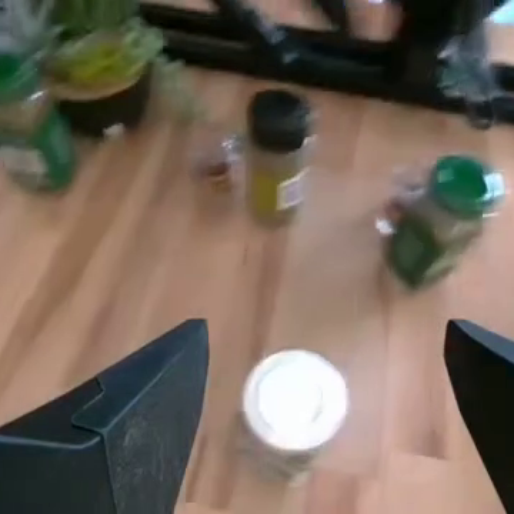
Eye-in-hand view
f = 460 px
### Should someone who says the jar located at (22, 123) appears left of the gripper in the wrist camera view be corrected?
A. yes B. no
B

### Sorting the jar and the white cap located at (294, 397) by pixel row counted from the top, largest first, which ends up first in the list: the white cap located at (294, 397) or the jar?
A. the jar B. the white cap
B

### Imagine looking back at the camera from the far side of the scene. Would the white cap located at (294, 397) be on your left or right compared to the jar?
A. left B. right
A

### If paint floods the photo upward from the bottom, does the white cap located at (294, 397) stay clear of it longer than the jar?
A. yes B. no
B

